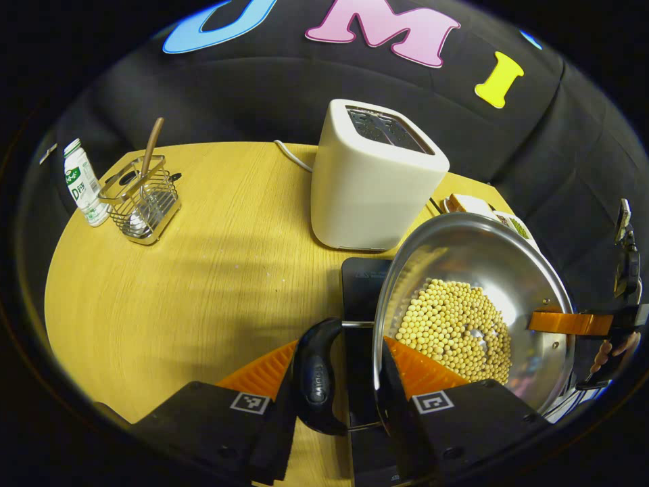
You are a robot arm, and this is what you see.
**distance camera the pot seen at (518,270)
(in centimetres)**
~18.2 centimetres

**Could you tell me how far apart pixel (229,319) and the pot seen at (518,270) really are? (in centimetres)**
~34.2 centimetres

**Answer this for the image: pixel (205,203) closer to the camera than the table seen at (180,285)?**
no

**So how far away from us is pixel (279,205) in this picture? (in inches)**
~12.7 inches

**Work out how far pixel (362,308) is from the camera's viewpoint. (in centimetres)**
~19.3 centimetres

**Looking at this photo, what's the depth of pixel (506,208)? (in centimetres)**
~45.3 centimetres

